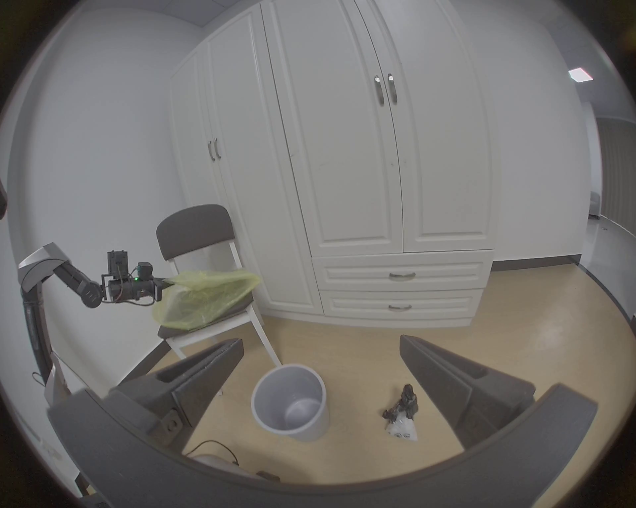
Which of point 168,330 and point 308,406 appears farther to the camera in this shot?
point 308,406

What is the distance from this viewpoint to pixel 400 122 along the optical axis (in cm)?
45.4

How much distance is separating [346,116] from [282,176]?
0.340 metres

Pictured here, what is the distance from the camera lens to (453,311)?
2.199ft

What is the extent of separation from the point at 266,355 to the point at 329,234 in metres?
0.708

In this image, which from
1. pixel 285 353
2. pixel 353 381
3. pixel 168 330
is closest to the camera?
pixel 168 330

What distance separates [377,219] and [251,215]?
0.582m

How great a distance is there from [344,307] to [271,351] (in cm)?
41.9

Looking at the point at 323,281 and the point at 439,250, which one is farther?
the point at 323,281

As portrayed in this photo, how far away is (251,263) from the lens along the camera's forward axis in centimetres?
93.9

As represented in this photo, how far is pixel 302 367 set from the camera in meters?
0.494

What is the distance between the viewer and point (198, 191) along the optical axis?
84.7cm

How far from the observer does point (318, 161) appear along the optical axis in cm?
59.9

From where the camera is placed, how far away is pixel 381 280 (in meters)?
0.725

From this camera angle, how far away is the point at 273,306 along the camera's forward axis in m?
1.047

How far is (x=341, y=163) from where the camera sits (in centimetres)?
57.9

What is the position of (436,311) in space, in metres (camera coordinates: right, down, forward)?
(0.568, 0.276, 0.704)

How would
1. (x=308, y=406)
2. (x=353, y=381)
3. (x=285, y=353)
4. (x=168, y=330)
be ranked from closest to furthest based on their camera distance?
(x=168, y=330) < (x=308, y=406) < (x=353, y=381) < (x=285, y=353)

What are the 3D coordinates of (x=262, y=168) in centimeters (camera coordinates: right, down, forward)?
(-23.9, -37.2, 67.6)

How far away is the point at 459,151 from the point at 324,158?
48.4 centimetres

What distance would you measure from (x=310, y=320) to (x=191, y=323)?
0.670 m

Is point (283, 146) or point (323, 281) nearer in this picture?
point (283, 146)

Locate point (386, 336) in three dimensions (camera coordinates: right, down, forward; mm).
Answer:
(356, 423, 802)
